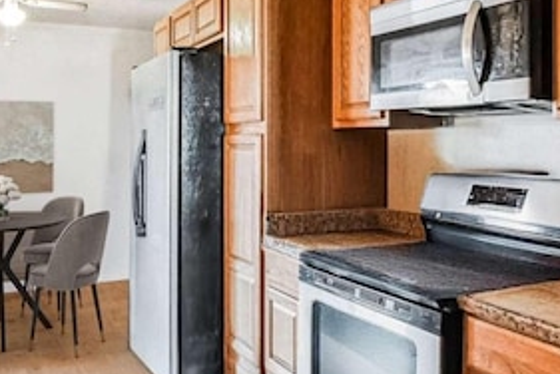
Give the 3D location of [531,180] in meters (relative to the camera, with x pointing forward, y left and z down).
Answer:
(2.07, -0.86, -0.03)

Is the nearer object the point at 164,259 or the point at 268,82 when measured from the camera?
the point at 268,82

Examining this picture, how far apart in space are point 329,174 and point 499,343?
4.78 feet

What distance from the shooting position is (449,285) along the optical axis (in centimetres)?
177

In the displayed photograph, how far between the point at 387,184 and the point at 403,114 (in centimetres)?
59

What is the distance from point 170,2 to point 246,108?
7.12 feet

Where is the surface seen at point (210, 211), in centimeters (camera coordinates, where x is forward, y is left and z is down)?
(329, 37, 12)

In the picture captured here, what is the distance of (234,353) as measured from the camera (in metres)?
3.22

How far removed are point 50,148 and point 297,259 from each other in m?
3.69

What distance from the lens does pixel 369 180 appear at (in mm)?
2997

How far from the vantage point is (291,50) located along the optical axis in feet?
9.00

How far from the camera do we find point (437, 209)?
2.44m

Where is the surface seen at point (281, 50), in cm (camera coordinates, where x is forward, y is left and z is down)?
(272, -1, -62)

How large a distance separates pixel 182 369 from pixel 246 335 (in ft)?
1.46

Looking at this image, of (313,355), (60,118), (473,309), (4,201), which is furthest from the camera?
(60,118)

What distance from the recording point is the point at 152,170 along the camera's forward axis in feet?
11.3

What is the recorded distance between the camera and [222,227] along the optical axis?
332 cm

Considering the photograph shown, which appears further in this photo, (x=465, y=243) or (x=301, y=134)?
(x=301, y=134)

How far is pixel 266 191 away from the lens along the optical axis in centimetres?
280

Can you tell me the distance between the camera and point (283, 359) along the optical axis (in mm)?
2704

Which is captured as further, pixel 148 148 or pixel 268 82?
pixel 148 148

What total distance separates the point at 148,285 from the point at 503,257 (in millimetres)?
2076

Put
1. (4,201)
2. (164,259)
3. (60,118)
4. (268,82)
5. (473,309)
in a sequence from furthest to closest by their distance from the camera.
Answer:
(60,118) → (4,201) → (164,259) → (268,82) → (473,309)
